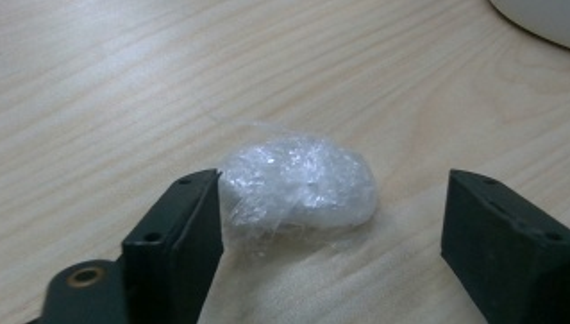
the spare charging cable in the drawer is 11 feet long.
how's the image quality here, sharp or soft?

a bit soft and grainy

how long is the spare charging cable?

the spare charging cable is 11 feet long.

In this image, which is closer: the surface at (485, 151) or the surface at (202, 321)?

surface at (202, 321)

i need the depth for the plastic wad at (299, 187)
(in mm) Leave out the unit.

109

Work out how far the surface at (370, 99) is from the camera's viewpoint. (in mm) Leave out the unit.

146

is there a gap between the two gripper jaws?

yes, the jaws are open with a gap between them.

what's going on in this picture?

a crumpled lump of clear plastic sits on a light wood-grain surface between two dark gripper jaws.

